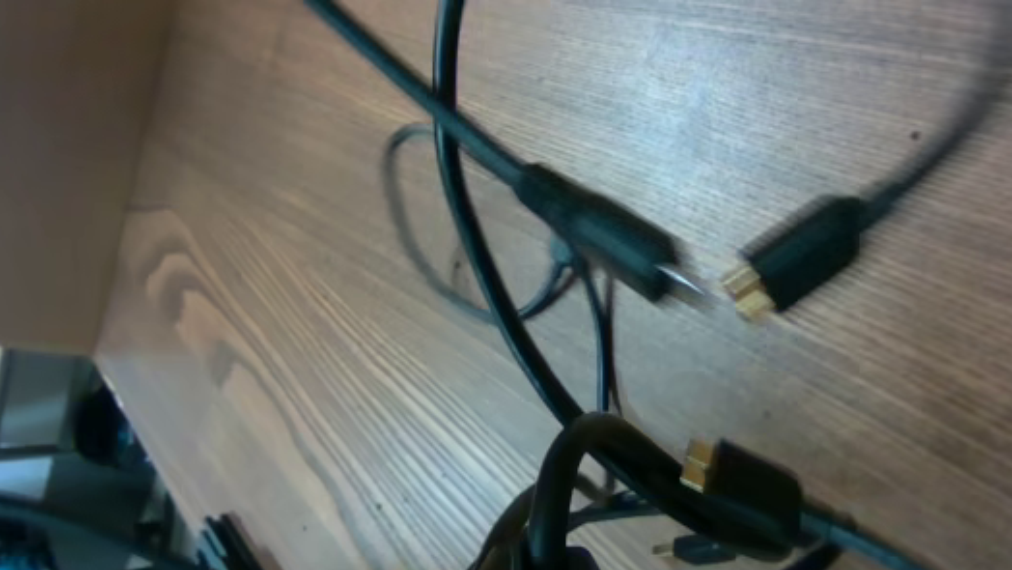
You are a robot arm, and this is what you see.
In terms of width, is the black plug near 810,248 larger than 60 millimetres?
No
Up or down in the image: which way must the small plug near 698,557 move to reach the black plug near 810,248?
Up
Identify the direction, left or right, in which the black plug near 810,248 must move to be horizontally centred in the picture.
Left
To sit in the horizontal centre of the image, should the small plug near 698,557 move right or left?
Left
